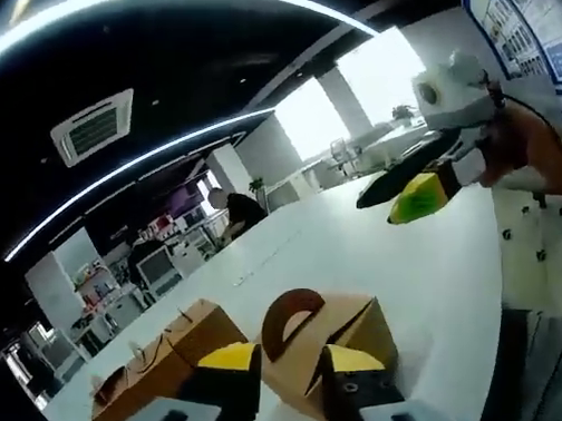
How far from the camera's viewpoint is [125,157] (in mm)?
3415

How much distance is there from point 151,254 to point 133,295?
0.815m

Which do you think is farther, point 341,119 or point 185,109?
point 341,119

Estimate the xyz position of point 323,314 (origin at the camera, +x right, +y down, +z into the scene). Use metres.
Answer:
(0.036, 0.085, 0.177)

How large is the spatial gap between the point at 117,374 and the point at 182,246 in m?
3.294

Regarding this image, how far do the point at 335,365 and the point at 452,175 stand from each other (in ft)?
0.533

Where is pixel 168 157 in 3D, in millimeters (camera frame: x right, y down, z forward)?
(-2515, -1255, 4800)

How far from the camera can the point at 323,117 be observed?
4.721 m

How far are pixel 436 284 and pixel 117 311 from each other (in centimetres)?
330.6

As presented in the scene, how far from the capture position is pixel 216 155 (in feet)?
18.819

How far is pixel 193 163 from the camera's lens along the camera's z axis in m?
5.938

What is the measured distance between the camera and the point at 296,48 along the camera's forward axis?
3.445m

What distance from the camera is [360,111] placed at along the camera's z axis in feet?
13.933

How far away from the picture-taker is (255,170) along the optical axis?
20.257ft

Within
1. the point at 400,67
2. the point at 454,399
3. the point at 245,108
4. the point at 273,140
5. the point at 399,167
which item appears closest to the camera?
the point at 454,399

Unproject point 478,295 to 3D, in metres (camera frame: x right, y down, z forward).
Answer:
(0.215, 0.084, 0.173)

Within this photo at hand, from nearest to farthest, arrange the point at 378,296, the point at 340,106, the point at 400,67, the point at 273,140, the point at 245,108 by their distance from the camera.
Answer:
the point at 378,296, the point at 400,67, the point at 340,106, the point at 245,108, the point at 273,140

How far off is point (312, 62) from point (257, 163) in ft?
9.601

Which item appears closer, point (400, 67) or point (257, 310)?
point (257, 310)

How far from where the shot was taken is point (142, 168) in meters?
4.399

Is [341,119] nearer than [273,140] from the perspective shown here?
Yes

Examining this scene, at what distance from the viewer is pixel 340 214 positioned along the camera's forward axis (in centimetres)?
70.9

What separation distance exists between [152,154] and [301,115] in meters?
3.230
